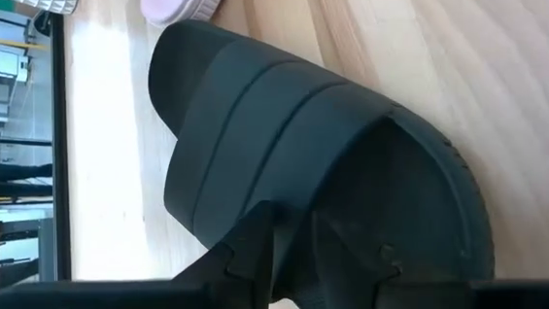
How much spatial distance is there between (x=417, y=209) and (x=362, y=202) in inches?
0.81

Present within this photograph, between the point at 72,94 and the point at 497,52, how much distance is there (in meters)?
0.626

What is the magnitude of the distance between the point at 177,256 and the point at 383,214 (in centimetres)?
19.5

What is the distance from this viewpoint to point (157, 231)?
28.9cm

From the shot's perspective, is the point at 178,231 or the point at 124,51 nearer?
the point at 178,231

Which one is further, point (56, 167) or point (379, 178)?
point (56, 167)

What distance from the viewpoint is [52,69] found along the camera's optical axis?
59.9 centimetres

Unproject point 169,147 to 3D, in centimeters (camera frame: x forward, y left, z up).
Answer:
(28.2, 9.5, 0.7)

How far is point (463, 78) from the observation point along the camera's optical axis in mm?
121

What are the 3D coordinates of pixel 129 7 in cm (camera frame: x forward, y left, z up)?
(37.0, 17.2, 17.5)

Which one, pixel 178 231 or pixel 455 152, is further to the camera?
pixel 178 231

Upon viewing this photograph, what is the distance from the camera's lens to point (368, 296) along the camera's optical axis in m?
0.062

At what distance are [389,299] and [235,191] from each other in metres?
0.083

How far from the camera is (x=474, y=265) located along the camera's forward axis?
0.339ft

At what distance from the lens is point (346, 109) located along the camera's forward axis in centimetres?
11.3

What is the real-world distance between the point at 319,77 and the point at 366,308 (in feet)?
0.295

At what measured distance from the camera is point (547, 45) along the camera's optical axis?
0.343ft

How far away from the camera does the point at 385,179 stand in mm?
127

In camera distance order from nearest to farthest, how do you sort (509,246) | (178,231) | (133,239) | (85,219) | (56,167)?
(509,246), (178,231), (133,239), (85,219), (56,167)

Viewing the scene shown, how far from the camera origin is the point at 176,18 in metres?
0.234

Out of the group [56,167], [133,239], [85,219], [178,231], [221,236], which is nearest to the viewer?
[221,236]

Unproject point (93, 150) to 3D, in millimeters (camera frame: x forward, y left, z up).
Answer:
(443, 261, 6)

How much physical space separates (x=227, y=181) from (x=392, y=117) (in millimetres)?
69
